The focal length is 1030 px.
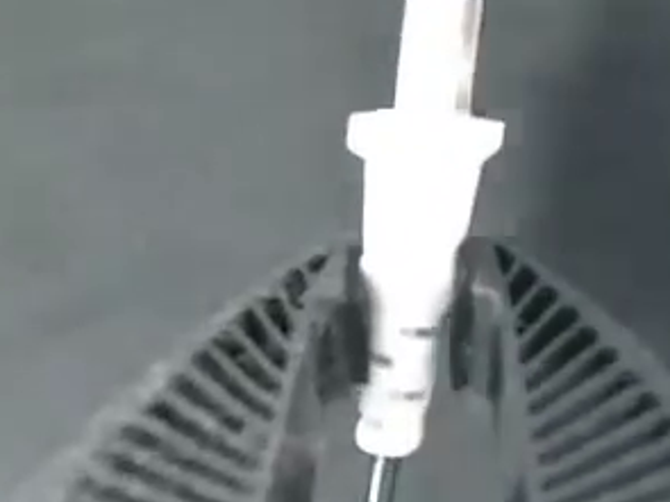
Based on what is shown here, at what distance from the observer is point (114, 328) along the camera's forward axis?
0.560 ft

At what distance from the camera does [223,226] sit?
16.4 cm

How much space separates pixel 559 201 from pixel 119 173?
69 mm

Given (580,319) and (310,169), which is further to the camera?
(310,169)

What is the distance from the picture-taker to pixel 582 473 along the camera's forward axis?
9.3cm

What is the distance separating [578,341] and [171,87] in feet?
0.275

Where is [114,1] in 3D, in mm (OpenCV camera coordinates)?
(-35, -39, 166)

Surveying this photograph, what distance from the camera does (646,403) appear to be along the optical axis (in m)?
0.098

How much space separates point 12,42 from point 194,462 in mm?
100

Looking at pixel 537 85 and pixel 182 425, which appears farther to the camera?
pixel 537 85

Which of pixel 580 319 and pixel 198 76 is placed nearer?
pixel 580 319

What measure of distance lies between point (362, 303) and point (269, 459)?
0.032 metres

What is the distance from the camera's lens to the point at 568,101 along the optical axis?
6.10 inches

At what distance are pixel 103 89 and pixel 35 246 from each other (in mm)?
28

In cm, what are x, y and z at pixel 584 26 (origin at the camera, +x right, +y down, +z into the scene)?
(3.8, -3.4, 15.3)

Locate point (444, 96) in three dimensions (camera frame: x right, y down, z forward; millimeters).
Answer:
(12, -17, 115)

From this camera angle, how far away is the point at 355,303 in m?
0.121

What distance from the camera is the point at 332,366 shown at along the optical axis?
119 millimetres

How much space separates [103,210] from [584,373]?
0.302 ft

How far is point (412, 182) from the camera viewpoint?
115 mm

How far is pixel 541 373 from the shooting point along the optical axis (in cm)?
10.6
